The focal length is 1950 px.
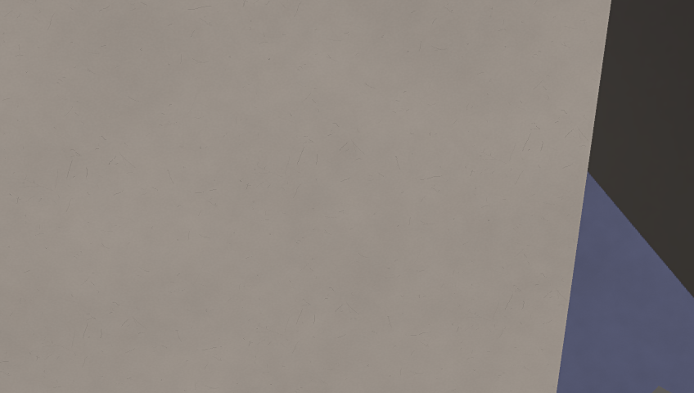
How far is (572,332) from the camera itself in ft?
4.280

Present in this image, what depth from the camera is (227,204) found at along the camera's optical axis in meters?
0.687

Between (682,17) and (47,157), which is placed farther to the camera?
(682,17)

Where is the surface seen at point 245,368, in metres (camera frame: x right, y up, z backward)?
(-0.039, -0.066, -0.744)

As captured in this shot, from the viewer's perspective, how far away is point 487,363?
75.8 cm

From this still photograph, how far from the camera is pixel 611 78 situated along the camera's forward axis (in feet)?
6.746

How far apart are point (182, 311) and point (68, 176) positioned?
3.10 inches

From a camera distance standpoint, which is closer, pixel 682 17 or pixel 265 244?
pixel 265 244

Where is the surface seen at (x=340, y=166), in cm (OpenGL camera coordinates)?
(-0.2, 1.0, -68.1)

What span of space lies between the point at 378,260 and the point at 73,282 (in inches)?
4.38

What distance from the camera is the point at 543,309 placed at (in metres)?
0.742

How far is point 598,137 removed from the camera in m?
2.121

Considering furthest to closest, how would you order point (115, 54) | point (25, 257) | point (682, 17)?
point (682, 17) → point (25, 257) → point (115, 54)

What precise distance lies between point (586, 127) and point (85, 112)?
174mm

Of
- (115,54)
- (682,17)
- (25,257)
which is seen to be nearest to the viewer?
(115,54)

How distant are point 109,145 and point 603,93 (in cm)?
146.7

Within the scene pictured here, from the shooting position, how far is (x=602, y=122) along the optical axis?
6.898ft

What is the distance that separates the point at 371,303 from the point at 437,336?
0.033 m

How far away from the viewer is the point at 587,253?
4.467 ft

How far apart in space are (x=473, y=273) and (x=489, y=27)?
11.5 centimetres

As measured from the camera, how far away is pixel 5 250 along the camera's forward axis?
0.689 meters

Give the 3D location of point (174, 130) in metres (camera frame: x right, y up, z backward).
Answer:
(-0.059, 0.022, -0.661)
